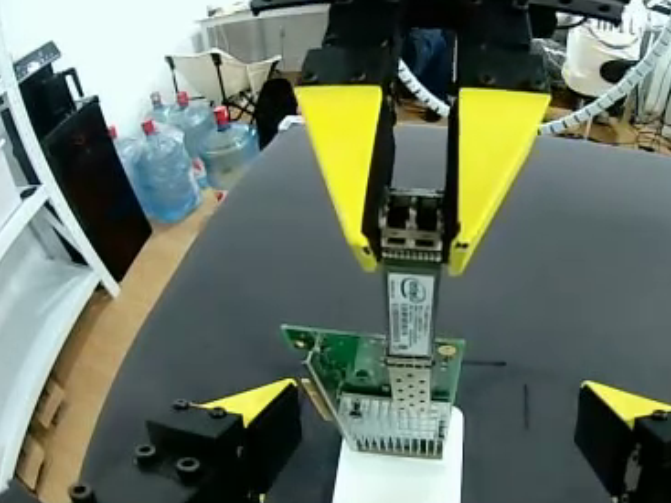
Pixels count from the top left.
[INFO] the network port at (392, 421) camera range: 6.9 inches
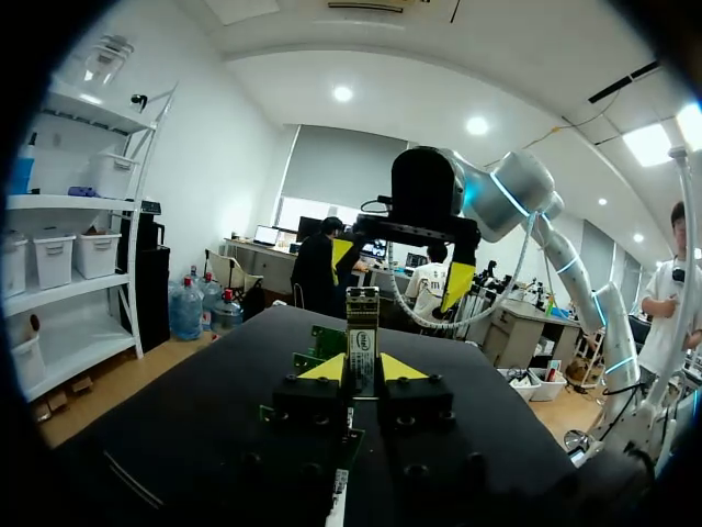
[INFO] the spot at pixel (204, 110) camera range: 55.0 inches
